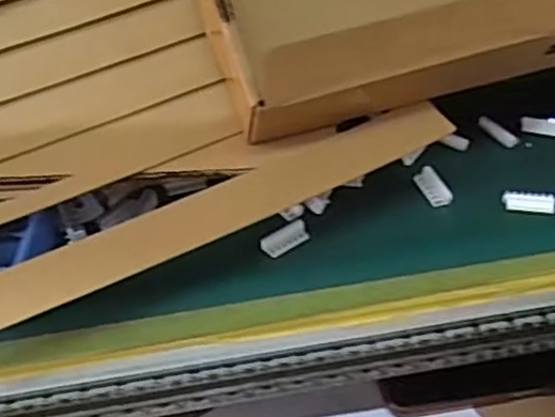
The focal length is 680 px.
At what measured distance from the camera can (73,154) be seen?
0.360m

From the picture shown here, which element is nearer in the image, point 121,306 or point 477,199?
point 121,306

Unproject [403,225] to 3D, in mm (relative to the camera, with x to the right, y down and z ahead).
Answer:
(75, 10, 412)

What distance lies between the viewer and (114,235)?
1.085ft

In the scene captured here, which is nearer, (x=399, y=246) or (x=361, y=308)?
(x=361, y=308)

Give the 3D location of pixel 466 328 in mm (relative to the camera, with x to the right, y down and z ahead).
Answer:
(102, 65, 378)

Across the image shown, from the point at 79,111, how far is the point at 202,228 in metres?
0.103

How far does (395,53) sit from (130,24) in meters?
0.166

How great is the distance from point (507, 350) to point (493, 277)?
0.161 feet

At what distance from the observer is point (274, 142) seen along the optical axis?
37.3cm

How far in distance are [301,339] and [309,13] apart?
202 millimetres

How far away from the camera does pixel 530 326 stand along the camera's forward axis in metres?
0.380

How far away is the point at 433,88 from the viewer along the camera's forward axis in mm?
380

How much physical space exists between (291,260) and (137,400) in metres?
0.114

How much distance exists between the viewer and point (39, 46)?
0.399 metres

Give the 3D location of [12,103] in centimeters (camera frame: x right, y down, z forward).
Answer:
(-14.7, -5.9, 37.1)

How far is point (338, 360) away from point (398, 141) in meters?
0.122

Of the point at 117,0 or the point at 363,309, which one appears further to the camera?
the point at 117,0

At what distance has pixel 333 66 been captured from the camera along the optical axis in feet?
1.105

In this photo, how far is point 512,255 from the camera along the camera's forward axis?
0.394 m

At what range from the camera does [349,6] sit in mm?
433
